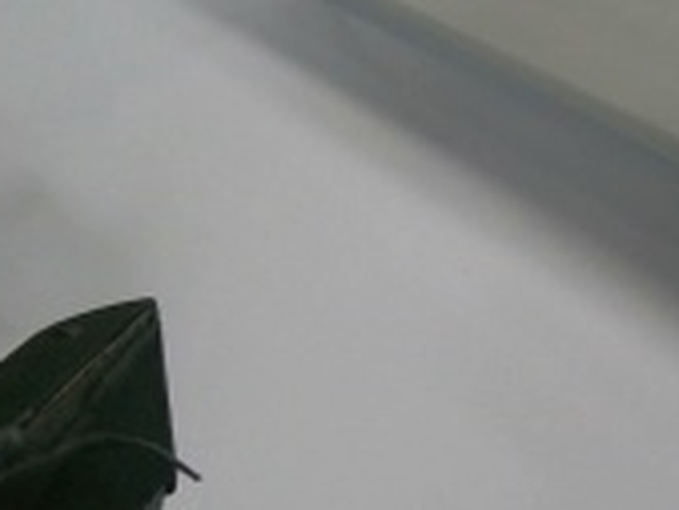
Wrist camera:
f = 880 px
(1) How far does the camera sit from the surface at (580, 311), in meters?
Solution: about 0.251 meters
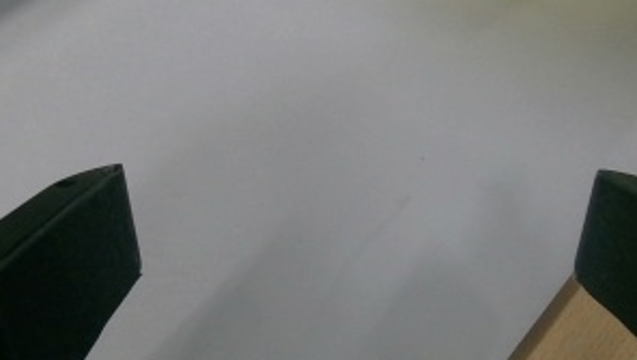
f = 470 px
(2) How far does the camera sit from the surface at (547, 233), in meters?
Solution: about 0.124 meters
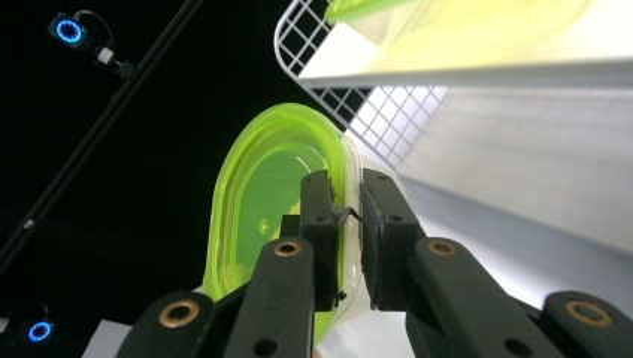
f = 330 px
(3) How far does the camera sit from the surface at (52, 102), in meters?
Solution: about 0.952 meters
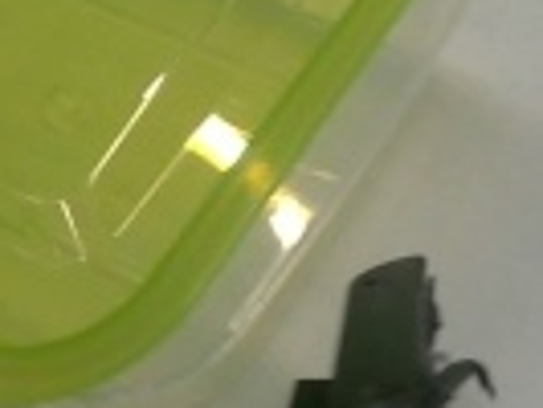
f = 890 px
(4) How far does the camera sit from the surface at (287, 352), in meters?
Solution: about 0.153 meters
